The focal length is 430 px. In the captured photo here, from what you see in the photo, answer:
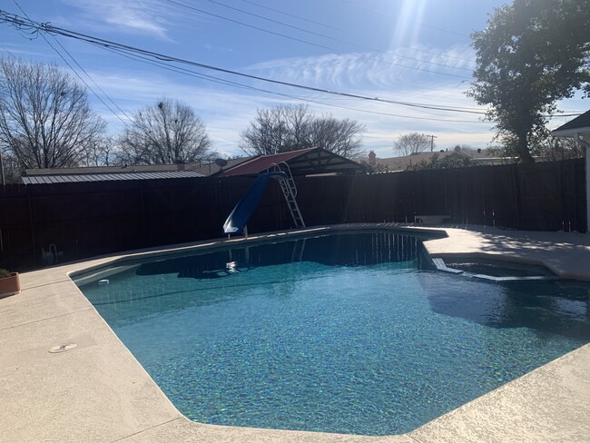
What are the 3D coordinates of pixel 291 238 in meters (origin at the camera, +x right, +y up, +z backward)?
(-0.11, -0.58, -14.82)

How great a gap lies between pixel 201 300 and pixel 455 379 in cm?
484

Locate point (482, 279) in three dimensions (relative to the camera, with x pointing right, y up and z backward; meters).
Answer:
(3.39, -1.04, -7.73)

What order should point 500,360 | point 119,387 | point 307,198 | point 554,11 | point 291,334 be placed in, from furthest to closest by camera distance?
point 307,198 > point 554,11 > point 291,334 > point 500,360 > point 119,387

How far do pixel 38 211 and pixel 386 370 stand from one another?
10.8m

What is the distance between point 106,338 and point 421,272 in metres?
6.09

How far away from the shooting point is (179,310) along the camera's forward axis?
278 inches

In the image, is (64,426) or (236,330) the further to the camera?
(236,330)

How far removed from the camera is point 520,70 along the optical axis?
46.6 feet

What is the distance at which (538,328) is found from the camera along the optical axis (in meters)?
5.31

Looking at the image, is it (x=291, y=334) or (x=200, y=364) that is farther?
(x=291, y=334)

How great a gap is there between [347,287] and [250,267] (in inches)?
128

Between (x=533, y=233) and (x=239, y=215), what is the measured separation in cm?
849

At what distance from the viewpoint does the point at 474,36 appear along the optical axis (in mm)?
15008

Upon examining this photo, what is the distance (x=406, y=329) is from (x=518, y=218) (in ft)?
29.2

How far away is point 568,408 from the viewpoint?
2.97 metres

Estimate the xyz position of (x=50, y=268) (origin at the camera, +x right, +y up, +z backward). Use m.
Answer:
(-6.14, -1.17, -10.73)

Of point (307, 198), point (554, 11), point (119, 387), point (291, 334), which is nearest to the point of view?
point (119, 387)

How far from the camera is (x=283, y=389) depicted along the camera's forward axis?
4.08 m

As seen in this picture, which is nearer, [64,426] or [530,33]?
[64,426]

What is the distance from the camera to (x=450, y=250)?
973 centimetres

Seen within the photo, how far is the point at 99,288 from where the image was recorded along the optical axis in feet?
30.0

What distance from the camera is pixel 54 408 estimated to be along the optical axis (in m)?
3.36
